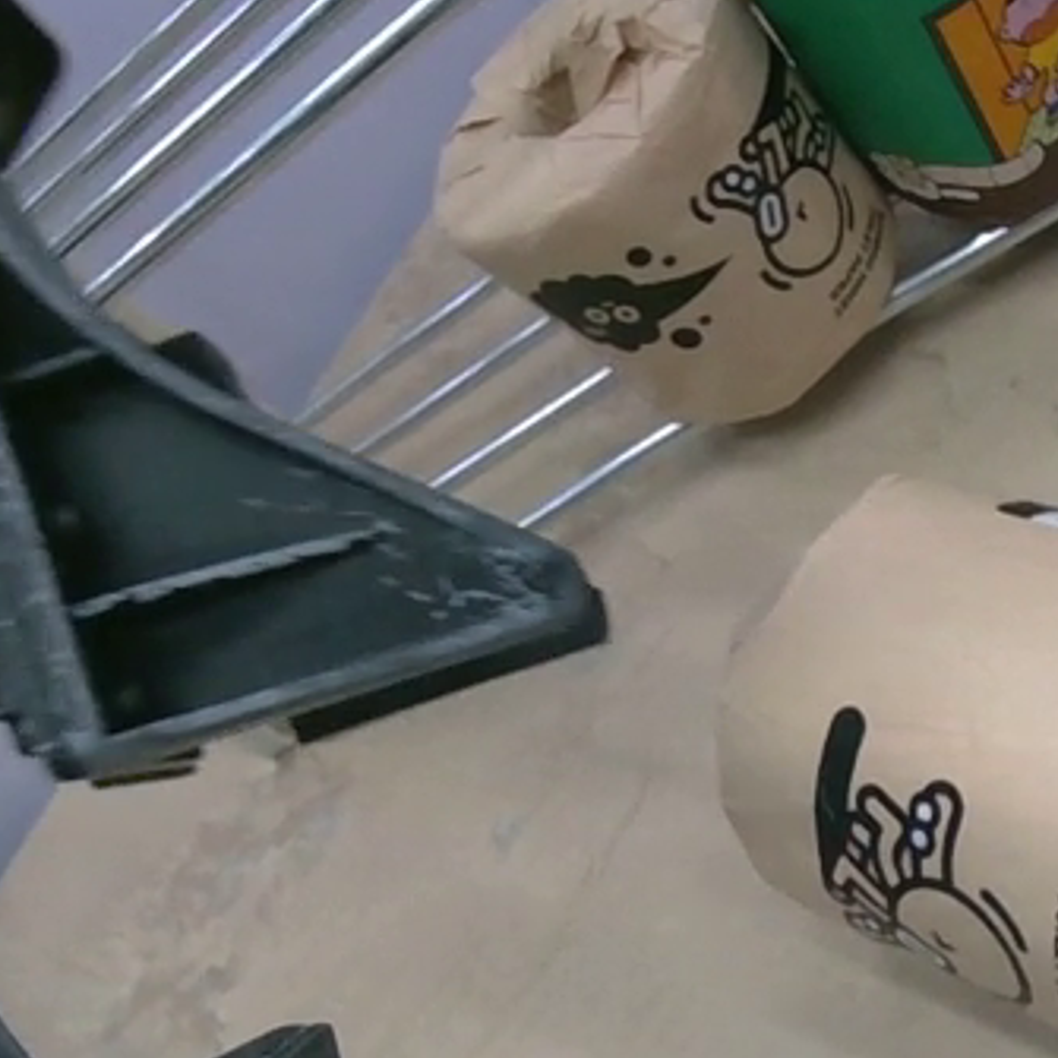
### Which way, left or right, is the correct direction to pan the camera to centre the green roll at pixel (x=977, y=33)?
right

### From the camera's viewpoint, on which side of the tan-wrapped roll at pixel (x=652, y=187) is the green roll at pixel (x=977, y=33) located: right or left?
right

